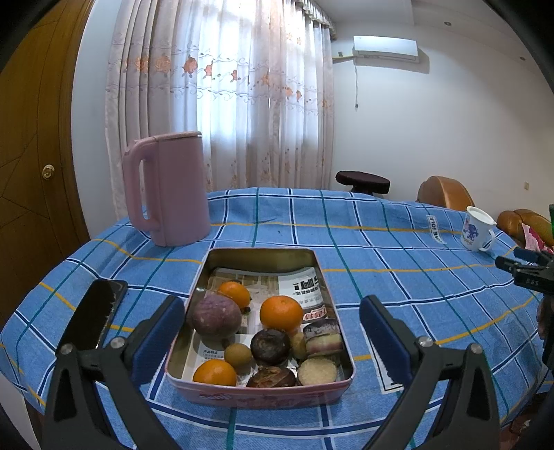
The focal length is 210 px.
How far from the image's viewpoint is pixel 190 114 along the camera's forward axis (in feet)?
2.940

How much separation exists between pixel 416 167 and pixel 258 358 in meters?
2.702

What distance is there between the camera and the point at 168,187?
1.119 ft

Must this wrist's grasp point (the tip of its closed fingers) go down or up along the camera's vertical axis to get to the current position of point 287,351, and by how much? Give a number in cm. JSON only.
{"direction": "down", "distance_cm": 7.2}

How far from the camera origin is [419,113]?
1.703 metres

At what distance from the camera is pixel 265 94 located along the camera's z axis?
4.020ft

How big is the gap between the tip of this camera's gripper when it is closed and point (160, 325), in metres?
0.072

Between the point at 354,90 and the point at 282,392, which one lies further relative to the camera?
the point at 354,90

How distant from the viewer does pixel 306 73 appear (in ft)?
5.365

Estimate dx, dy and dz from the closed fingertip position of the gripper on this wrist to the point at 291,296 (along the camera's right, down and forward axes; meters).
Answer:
(0.028, 0.044, 0.143)

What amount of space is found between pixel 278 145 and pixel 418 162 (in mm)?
1755

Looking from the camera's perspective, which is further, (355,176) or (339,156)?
(339,156)

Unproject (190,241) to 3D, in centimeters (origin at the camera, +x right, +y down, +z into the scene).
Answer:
(-16.0, 0.9, 39.9)

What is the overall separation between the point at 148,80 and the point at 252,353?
110.1 centimetres

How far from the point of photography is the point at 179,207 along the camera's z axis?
0.367 metres

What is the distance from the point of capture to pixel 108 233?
351 millimetres

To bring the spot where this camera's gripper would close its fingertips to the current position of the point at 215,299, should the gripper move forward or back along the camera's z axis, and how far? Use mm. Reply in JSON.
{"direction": "forward", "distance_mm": 67}

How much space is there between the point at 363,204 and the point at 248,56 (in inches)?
52.20

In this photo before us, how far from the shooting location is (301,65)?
1.503 metres

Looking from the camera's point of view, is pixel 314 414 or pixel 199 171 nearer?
pixel 314 414

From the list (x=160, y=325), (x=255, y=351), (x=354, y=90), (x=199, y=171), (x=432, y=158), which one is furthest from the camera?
(x=354, y=90)

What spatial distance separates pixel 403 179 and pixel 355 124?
90.1 cm

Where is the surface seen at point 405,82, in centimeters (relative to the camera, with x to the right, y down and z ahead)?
(159.8, -183.2, 162.0)

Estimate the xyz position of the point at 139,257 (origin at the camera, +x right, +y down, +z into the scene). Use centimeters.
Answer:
(-24.6, 3.9, 34.0)

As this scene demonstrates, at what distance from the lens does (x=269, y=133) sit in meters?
1.378

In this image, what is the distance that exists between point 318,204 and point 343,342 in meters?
0.371

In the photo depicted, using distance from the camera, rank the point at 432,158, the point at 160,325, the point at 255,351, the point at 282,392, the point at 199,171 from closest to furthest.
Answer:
the point at 160,325
the point at 282,392
the point at 255,351
the point at 199,171
the point at 432,158
